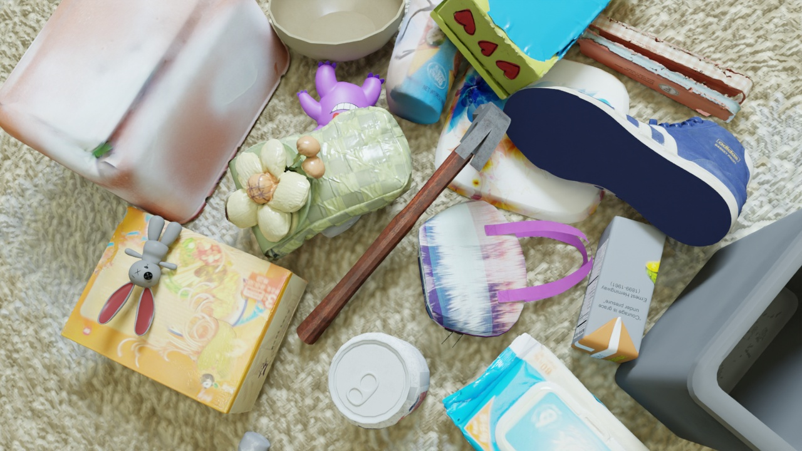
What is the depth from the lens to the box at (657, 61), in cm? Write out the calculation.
Edges: (583, 34), (742, 103)
Actual size parallel to the image plane ≈ 18.3 cm
Size in pixels = √((742 - 583)² + (103 - 34)²) = 173 px
Focal length ≈ 570 px
Distance = focal length × actual size / size in pixels = 570 × 18.3 / 173 = 60.3 cm
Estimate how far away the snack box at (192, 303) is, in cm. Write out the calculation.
Edges: (95, 268), (277, 352)
Actual size parallel to the image plane ≈ 20.6 cm
Size in pixels = √((277 - 95)² + (352 - 268)²) = 200 px
Distance = focal length × actual size / size in pixels = 570 × 20.6 / 200 = 58.7 cm
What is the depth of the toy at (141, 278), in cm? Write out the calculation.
Edges: (180, 224), (136, 334)
Actual size parallel to the image plane ≈ 11.2 cm
Size in pixels = √((180 - 136)² + (334 - 224)²) = 118 px
Distance = focal length × actual size / size in pixels = 570 × 11.2 / 118 = 54.1 cm
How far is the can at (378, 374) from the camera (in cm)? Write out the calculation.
Edges: (328, 380), (429, 380)
Actual size parallel to the image plane ≈ 9.2 cm
Size in pixels = 429 - 328 = 101 px
Distance = focal length × actual size / size in pixels = 570 × 9.2 / 101 = 51.9 cm
